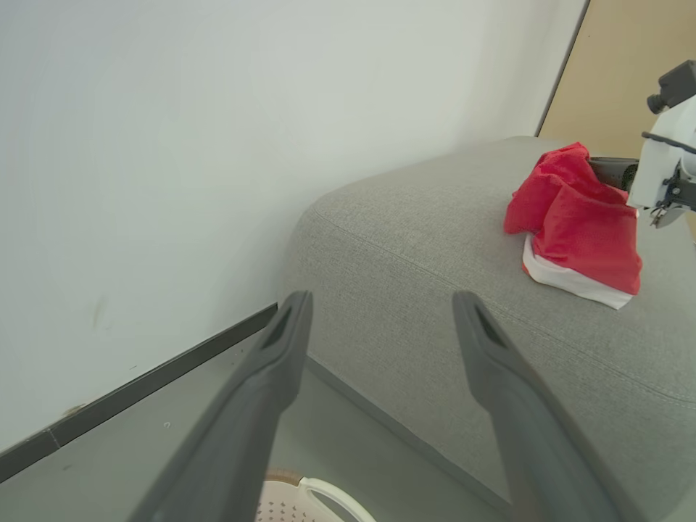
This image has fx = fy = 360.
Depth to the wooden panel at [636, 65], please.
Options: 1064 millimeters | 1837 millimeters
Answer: 1064 millimeters
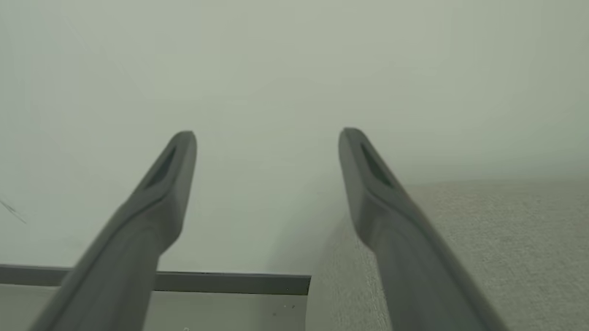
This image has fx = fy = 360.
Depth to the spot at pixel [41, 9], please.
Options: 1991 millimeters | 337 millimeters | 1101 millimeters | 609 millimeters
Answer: 337 millimeters
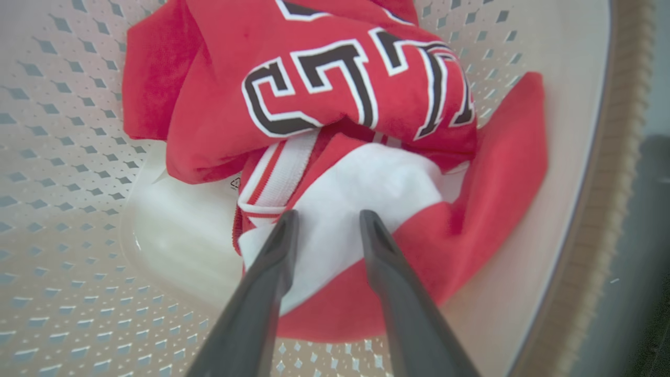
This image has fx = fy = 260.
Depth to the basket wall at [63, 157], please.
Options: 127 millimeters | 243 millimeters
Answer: 127 millimeters
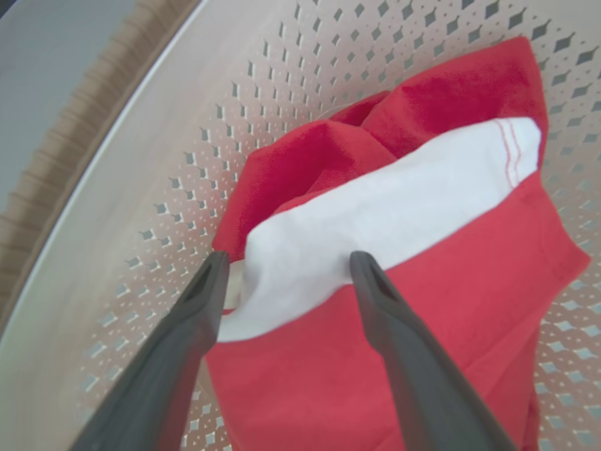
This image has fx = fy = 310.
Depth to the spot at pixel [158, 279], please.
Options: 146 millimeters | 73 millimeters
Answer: 146 millimeters
